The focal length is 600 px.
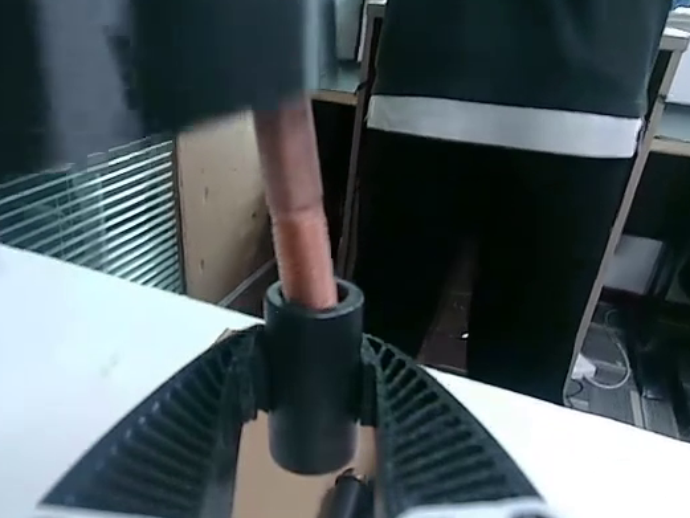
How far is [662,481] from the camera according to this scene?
417 millimetres

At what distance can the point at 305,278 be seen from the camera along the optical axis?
124 millimetres

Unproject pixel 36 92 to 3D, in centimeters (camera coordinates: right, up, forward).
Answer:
(-3.3, 1.8, 6.3)

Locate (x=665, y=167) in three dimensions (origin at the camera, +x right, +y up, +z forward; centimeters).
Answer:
(99.1, 28.3, 187.6)

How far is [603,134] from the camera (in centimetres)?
82.0

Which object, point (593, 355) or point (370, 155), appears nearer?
point (370, 155)

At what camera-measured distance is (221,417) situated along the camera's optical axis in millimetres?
103

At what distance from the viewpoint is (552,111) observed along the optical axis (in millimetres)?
806

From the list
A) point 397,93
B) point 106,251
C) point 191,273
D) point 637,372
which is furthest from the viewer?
point 637,372

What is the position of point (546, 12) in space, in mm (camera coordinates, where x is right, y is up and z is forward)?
(256, 314, 768)

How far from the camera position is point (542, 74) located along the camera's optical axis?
0.793 meters

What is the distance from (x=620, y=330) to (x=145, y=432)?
2303 millimetres

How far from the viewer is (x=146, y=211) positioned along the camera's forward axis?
116.8cm

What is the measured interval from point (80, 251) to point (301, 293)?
1030 millimetres

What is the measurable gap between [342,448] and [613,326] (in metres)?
2.254

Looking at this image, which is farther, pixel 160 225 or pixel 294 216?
pixel 160 225

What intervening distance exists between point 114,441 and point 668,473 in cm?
43.8

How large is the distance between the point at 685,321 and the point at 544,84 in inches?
63.63

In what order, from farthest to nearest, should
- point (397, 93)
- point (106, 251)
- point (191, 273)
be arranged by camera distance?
point (191, 273) > point (106, 251) > point (397, 93)

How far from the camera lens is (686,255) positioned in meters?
1.928

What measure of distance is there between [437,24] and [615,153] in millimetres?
305

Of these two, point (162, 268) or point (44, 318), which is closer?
point (44, 318)

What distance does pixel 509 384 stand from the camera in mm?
1072
